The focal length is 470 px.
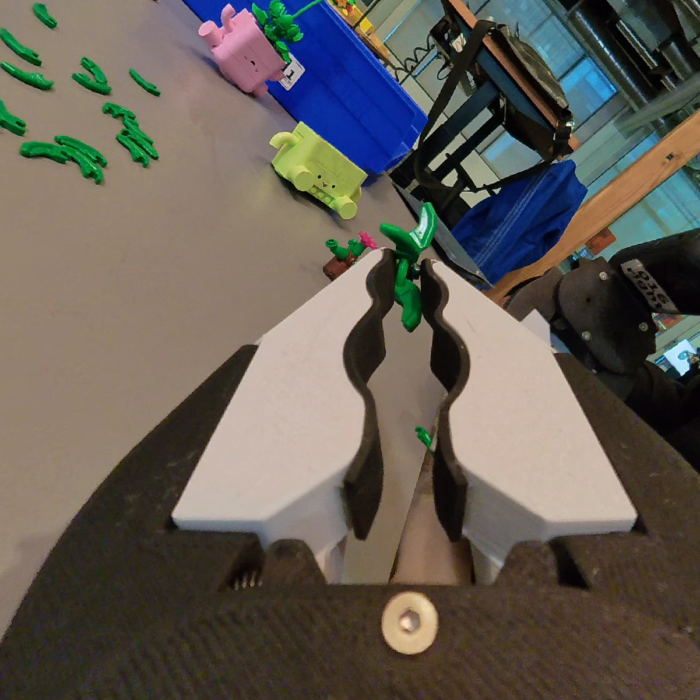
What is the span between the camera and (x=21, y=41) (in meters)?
0.236

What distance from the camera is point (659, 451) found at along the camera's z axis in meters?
0.069

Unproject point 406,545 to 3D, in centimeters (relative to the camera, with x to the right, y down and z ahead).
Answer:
(2.7, 8.3, 21.1)

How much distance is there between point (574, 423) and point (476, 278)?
0.589m

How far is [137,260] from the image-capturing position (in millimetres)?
198

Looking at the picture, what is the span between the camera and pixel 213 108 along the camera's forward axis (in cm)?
35.9

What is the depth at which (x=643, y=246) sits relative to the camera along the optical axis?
9.64 inches

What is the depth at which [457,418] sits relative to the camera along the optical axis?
0.079 m

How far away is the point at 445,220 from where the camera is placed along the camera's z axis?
7.106 feet

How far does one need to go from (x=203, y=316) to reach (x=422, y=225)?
4.25 inches

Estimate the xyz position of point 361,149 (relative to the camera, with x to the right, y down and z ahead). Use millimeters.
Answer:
(16, -223, 500)

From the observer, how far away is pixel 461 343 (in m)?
0.096

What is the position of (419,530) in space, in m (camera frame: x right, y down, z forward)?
(0.035, 0.082, 0.224)

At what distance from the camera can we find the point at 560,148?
150.1 centimetres
